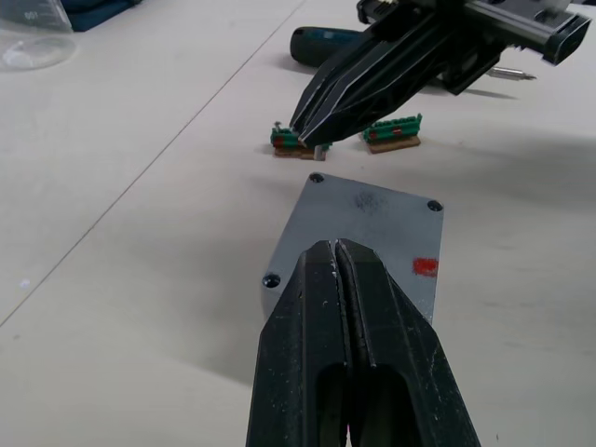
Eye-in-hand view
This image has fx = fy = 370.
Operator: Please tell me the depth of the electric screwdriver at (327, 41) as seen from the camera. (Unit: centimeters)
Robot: 36.0cm
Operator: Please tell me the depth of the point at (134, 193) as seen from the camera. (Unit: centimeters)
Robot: 26.9cm
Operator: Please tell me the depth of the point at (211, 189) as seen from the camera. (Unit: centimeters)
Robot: 27.0cm
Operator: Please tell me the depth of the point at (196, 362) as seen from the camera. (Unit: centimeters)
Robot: 18.7cm
